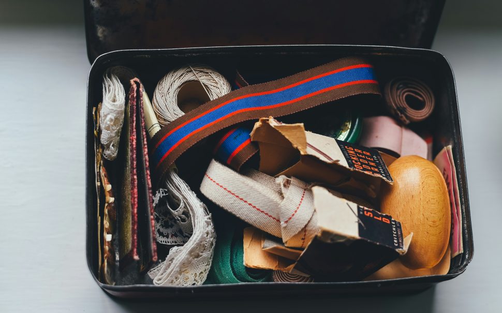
How far do you reckon the cardboard packet at (334, 242) is from the striped grosgrain ribbon at (262, 105)? Roughly is fine. Say it as you would aloud.

ten centimetres

What's the span of the cardboard packet at (334, 242) along its longest direction? Roughly is fine. Say it as you would aloud.

nine centimetres

Camera-to-striped grosgrain ribbon at (262, 105) range? Roughly is fine. Say it as you would aloud.

forty-three centimetres

depth from camera for the cotton tape with red stitching at (264, 202)
Roughly is fine. Say it as you would aloud.

forty-one centimetres

